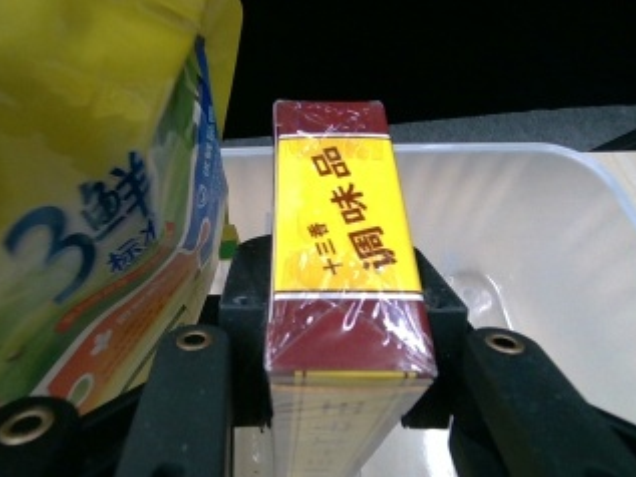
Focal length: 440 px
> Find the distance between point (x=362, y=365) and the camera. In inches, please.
It's about 2.5 in away.
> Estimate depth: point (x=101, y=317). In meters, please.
Approximately 0.096 m.
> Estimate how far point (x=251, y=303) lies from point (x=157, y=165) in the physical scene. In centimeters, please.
Roughly 3.2 cm.
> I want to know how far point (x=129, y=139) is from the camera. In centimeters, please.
Roughly 6.9 cm.
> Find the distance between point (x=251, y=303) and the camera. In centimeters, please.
Point (x=251, y=303) sits about 7.7 cm away.
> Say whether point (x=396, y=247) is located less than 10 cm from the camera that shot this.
yep
